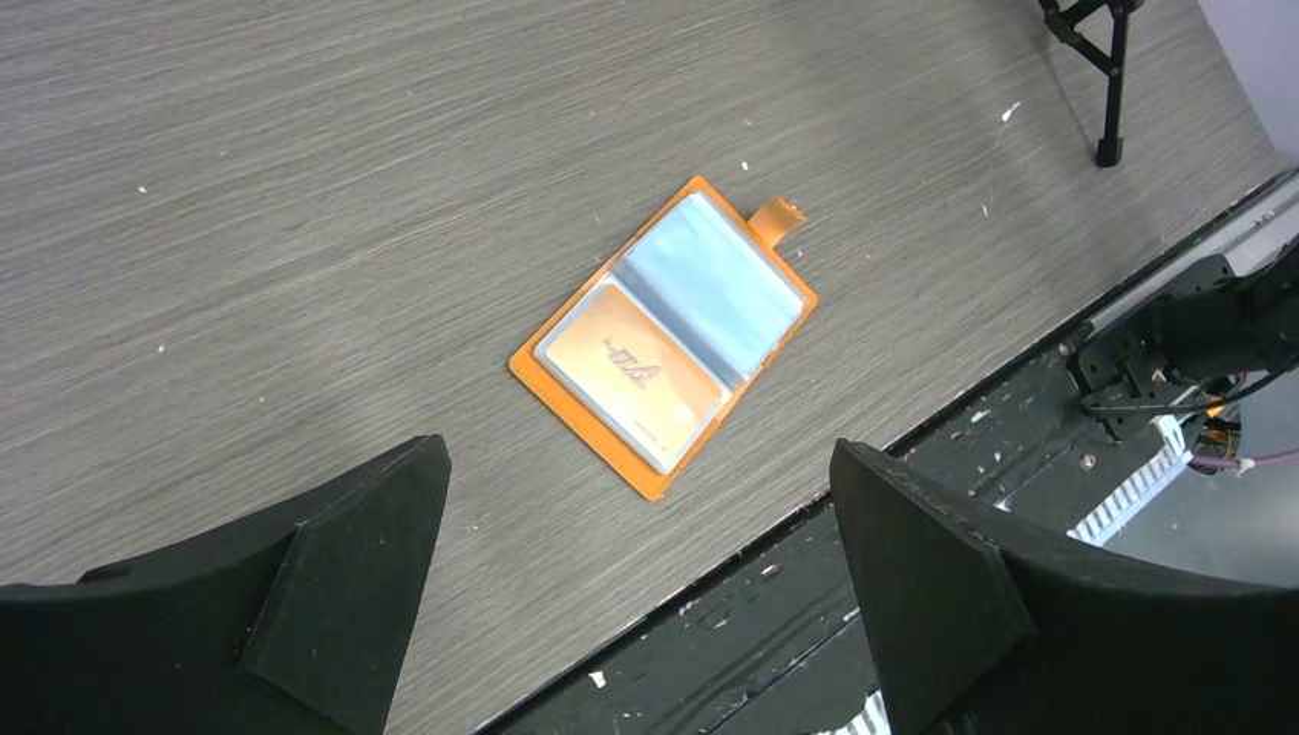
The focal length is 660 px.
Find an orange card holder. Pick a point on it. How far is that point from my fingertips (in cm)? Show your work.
Where the fingertips would meet: pixel (635, 450), depth ≈ 14.9 cm
Orange card holder: pixel (638, 363), depth ≈ 34.7 cm
Forward = object depth - fingertip depth = 34.7 - 14.9 = 19.8 cm
Right of the fingertips ≈ -0.3 cm
Down from the fingertips ≈ -2.1 cm
Distance = √(forward² + right² + down²) = √(19.8² + (-0.3)² + (-2.1)²) = 19.9 cm
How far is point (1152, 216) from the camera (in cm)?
51.8
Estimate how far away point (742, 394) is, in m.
0.367
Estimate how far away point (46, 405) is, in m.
0.268
